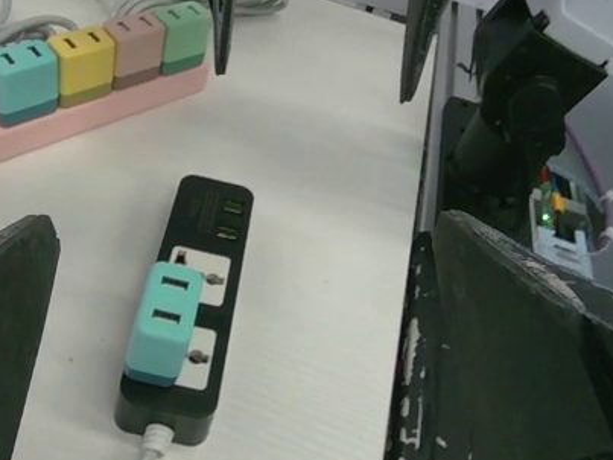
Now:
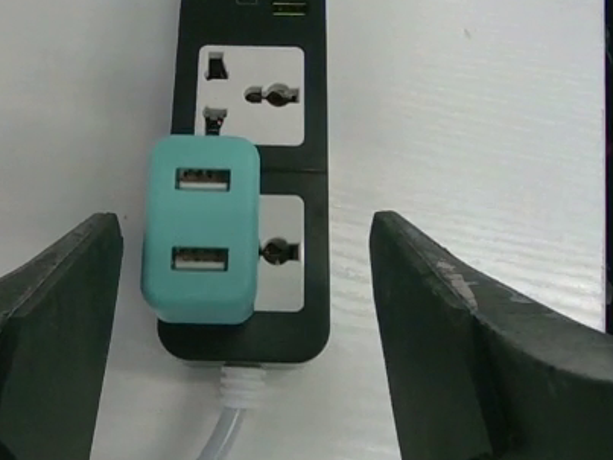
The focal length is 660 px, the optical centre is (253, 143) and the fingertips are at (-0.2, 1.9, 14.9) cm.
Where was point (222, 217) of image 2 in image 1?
[181, 300]
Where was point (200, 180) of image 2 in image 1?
[173, 284]
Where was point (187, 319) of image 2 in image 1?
[143, 365]
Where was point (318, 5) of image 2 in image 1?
[242, 240]
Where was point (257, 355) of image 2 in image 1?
[174, 408]
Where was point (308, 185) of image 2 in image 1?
[220, 326]
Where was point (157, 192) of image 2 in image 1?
[150, 284]
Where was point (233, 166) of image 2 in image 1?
[191, 281]
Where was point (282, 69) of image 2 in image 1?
[217, 266]
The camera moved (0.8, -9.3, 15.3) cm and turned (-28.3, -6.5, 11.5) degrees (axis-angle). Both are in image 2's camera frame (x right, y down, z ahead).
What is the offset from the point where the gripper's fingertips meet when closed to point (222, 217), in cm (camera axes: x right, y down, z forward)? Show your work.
Match in image 1: (181, 300)
Lens distortion: small
Without the rotation = (181, 300) rotated by (28.3, 6.5, -11.5) degrees = (256, -27)
Shift in y = -27 - 217 = -244 px
Pixels from centre = -27 - 143 = -170 px
Depth = (focal length * move down - pixels from centre * move ahead) / shift = (660 * (-9.3) - (-170) * 15.3) / (-244) = (-6138 - (-2601)) / (-244) = -3537 / (-244) = 14.5 cm
Right of the camera = (x - centre x) * depth / focal length = (222 - 253) * 14.5 / 660 = -0.7 cm
Down from the camera = (y - centre y) * depth / focal length = (217 - 143) * 14.5 / 660 = 1.6 cm
Offset = (right, down, depth) - fingertips = (-0.7, 1.6, 14.5) - (-0.2, 1.9, 14.9) = (-0.5, -0.3, -0.4) cm
Would closing now pinch that exact spot? yes
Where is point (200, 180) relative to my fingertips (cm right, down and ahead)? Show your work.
Match in image 1: (173, 284)
Lens distortion: small
Without the rotation = (173, 284) rotated by (28.3, 6.5, -11.5) degrees = (245, -41)
Shift in y = -41 - 180 = -221 px
Pixels from centre = -41 - 143 = -184 px
Depth = (focal length * move down - pixels from centre * move ahead) / shift = (660 * (-9.3) - (-184) * 15.3) / (-221) = (-6138 - (-2815.2)) / (-221) = -3322.8 / (-221) = 15.0 cm
Right of the camera = (x - centre x) * depth / focal length = (200 - 253) * 15.0 / 660 = -1.2 cm
Down from the camera = (y - centre y) * depth / focal length = (180 - 143) * 15.0 / 660 = 0.8 cm
Offset = (right, down, depth) - fingertips = (-1.2, 0.8, 15.0) - (-0.2, 1.9, 14.9) = (-1.0, -1.1, 0.1) cm
Would closing now pinch that exact spot? maybe
